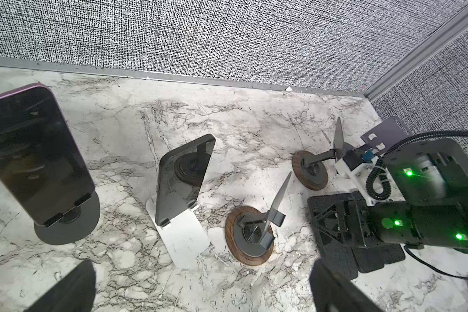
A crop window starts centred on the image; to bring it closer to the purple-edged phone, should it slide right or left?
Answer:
left
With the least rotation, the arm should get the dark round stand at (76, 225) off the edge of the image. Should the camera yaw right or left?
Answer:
right
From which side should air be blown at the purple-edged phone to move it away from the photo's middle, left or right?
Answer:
right
